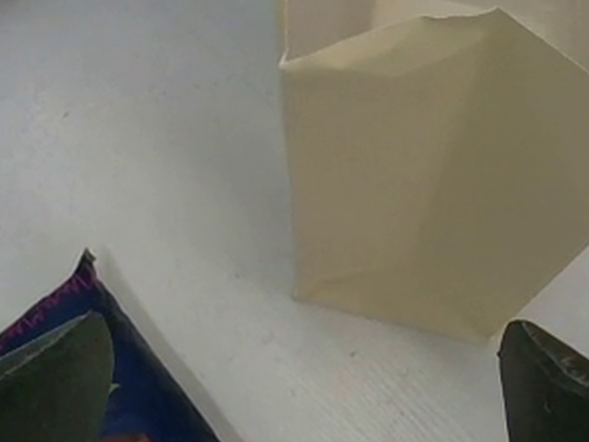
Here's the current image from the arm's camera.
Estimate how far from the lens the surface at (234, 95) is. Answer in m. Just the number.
0.477

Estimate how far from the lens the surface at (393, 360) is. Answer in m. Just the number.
0.423

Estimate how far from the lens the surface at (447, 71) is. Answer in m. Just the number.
0.202

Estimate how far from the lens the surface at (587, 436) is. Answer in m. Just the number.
0.098

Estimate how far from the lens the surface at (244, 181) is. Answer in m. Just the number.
0.458

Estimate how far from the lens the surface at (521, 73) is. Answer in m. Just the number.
0.197

